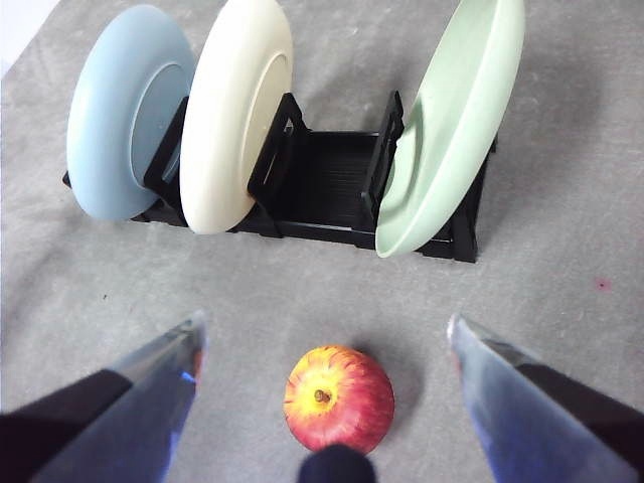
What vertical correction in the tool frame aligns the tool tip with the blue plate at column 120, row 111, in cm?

3.8 cm up

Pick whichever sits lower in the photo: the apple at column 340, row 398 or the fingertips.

the apple at column 340, row 398

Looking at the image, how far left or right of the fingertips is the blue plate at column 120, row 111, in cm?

16.2 cm to the left

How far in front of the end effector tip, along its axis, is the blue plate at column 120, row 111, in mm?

251 mm

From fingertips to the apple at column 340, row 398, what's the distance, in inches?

6.4 in

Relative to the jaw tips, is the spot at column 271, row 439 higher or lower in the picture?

lower

